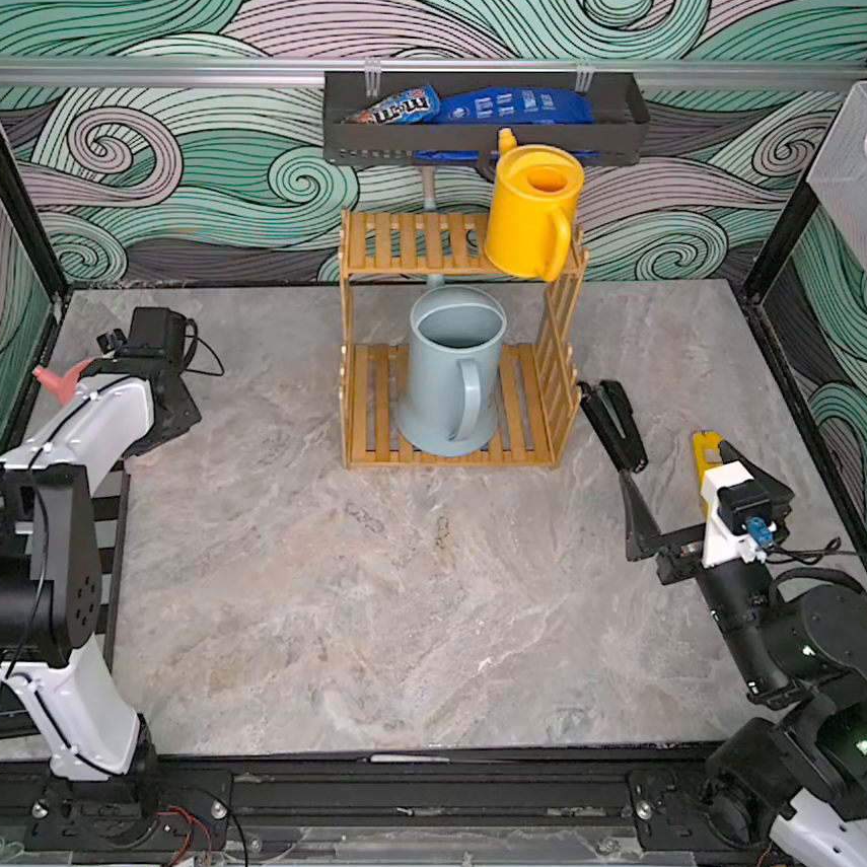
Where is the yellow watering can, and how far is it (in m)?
(527, 234), 0.792 m
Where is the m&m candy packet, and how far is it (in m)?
(420, 106), 0.931 m
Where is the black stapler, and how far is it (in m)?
(609, 411), 1.054 m
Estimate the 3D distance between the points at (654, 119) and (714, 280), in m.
0.34
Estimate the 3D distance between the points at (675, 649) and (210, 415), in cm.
67.8
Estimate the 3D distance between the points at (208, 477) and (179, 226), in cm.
42.4
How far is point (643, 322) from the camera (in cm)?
119.1
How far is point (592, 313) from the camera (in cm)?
120.6
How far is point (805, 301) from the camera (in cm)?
115.1
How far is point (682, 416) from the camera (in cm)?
107.1
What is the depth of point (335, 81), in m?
0.96
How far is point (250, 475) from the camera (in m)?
1.01
